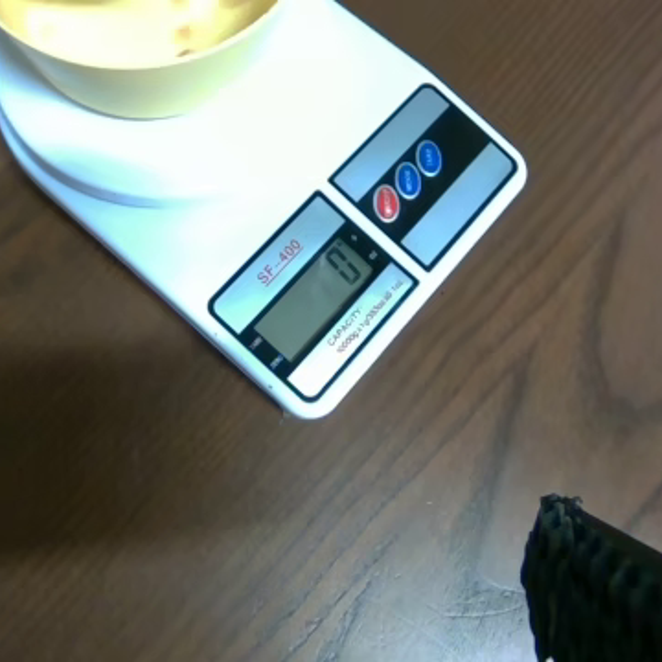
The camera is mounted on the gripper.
Input: Please tell me if, in the camera image, the end effector must shift up or down to be aimed at the scale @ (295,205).
a: up b: down
Output: a
Input: quick check: the scale left or right of the tool tip
a: right b: left
Output: a
Input: Report the distance the scale lies ahead of the fingertips along the gripper's heading.
a: 17 centimeters b: 47 centimeters c: 28 centimeters d: 79 centimeters
Output: a
